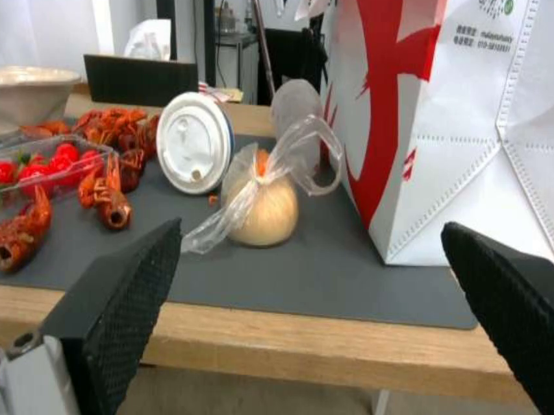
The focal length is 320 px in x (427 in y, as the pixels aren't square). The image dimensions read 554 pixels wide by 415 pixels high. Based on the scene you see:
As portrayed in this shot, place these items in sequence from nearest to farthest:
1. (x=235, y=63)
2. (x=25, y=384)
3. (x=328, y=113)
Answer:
(x=25, y=384)
(x=328, y=113)
(x=235, y=63)

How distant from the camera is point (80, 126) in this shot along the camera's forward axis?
0.497m

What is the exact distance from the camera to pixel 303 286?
0.898 feet

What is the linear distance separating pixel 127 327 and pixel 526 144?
332 mm

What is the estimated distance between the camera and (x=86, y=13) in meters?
0.762

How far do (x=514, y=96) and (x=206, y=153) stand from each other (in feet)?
1.030

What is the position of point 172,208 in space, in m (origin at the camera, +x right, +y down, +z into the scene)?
(-0.122, 0.001, 0.370)

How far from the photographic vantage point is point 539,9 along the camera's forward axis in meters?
0.242

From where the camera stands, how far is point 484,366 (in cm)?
21.5

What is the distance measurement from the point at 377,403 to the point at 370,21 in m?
0.967

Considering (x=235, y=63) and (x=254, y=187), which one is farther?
(x=235, y=63)

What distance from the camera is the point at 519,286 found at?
0.081 m

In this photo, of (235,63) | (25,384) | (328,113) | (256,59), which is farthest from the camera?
(256,59)

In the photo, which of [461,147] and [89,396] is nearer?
[89,396]

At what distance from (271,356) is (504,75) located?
0.833ft

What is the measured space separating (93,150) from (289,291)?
1.016 feet

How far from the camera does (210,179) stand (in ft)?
1.290

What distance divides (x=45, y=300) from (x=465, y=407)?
1.262 metres

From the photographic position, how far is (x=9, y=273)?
264mm

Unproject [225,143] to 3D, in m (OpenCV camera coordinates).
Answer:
(-0.063, -0.059, 0.388)

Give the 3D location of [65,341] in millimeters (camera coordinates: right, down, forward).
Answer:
(-48, 23, 71)

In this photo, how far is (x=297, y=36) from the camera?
2.636 m

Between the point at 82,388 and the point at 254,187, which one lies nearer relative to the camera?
the point at 82,388
